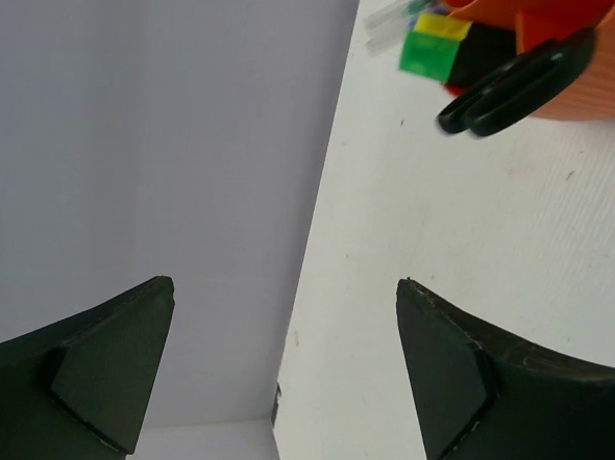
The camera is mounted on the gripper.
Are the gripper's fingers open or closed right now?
Open.
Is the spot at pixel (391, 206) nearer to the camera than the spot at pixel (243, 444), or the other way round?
the spot at pixel (391, 206)
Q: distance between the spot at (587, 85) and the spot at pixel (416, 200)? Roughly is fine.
25 cm
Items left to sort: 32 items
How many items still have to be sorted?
There are 32 items left to sort.
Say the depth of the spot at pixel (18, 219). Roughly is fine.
62 cm
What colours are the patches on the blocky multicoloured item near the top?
Green, yellow and black.
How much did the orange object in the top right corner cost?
Can't tell from the photo.
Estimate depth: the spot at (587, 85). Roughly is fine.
19 cm
